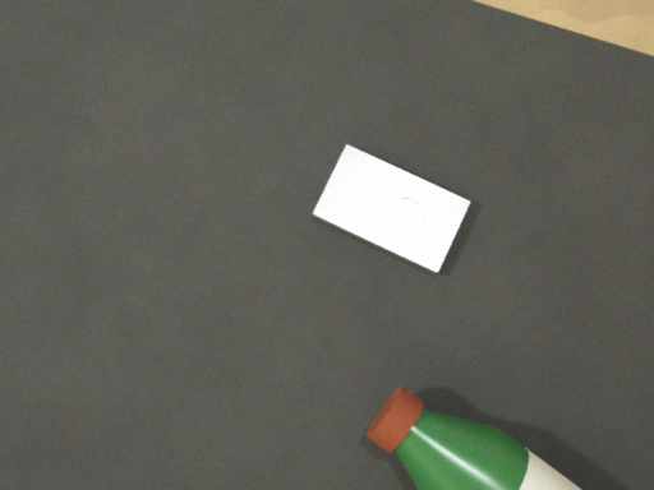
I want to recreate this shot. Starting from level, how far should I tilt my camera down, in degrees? 83
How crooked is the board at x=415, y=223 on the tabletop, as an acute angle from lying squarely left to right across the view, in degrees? 26
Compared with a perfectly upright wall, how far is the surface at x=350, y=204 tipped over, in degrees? 90
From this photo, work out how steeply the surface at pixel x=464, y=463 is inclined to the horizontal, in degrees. 25
